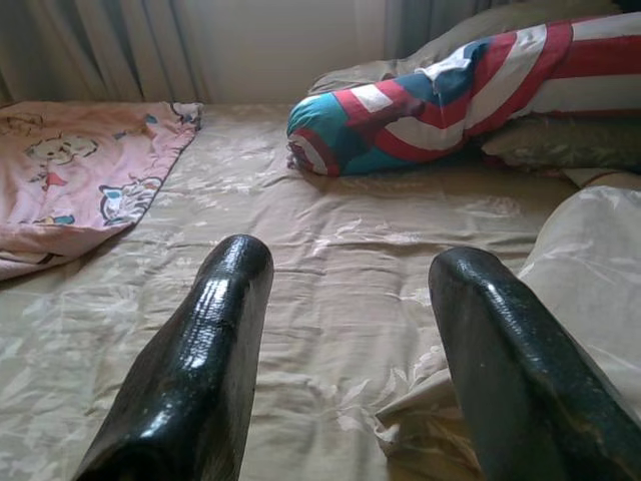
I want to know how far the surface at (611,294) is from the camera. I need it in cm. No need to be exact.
About 50 cm.
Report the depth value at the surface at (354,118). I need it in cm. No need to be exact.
I'd estimate 91 cm.
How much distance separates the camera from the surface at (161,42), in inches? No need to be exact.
I'd say 53 in.
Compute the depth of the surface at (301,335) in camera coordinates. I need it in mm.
The surface at (301,335) sits about 588 mm away.
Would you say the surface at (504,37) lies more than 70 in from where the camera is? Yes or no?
no
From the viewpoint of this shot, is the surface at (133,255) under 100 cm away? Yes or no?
yes
